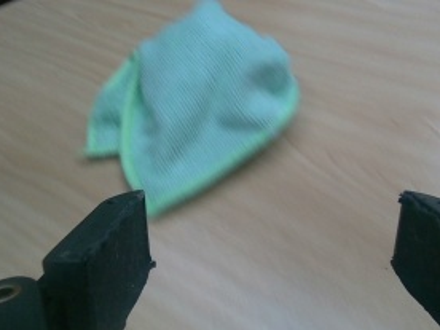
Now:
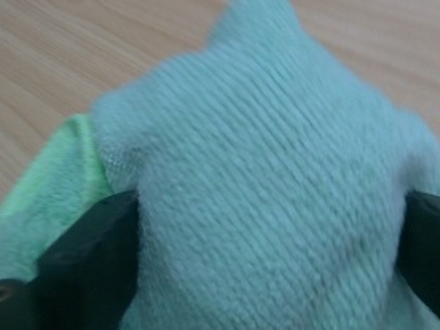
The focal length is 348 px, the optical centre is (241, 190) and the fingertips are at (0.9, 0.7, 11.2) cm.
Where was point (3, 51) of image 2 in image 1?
[80, 48]
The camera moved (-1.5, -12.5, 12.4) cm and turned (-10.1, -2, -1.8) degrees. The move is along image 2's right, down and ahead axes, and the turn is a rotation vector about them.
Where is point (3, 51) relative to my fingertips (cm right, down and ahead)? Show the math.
In image 1: (80, 48)
Lens distortion: small
With the camera's turn undone = (80, 48) rotated by (10.1, 2, 1.8) degrees = (86, -32)
Shift in x = 86 - 3 = 83 px
Pixels from centre = 86 - 241 = -155 px
Depth = (focal length · move right - pixels from centre · move ahead) / shift = (348 · (-1.5) - (-155) · 12.4) / 83 = (-522 - (-1922)) / 83 = 1400 / 83 = 16.9 cm
Right of the camera ≈ -11.7 cm
Down from the camera ≈ -6.8 cm
From the fingertips = (right, down, depth) - fingertips = (-11.7, -6.8, 16.9) - (0.9, 0.7, 11.2) = (-12.6, -7.5, 5.7) cm
Would the fingertips close on that exact spot? no
